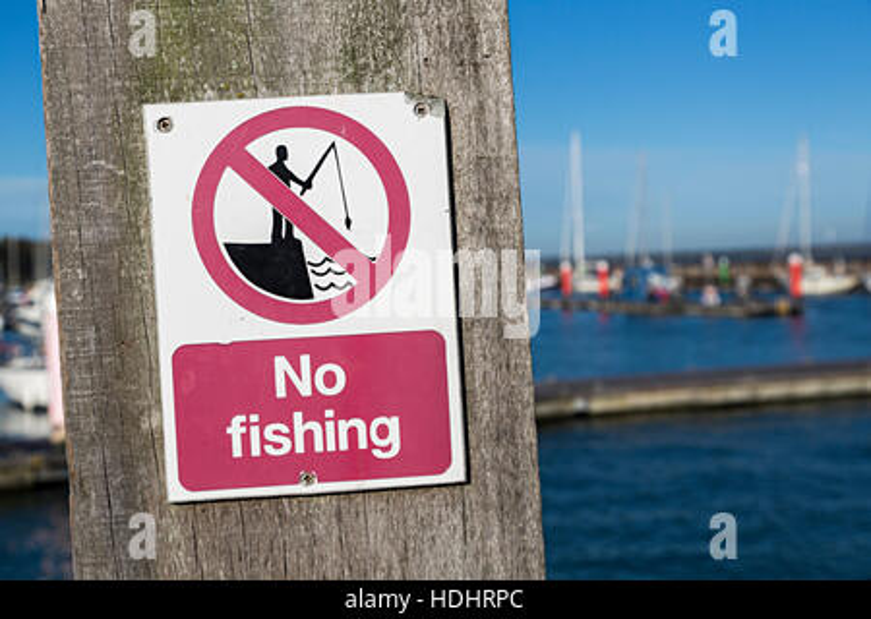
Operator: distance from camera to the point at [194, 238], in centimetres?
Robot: About 67.3 centimetres from the camera.
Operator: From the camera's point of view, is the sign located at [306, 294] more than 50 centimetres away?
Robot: yes
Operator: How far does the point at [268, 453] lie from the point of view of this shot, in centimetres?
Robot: Maybe 67.3 centimetres.
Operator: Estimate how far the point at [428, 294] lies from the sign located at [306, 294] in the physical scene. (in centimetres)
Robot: Estimated: 6.2 centimetres.
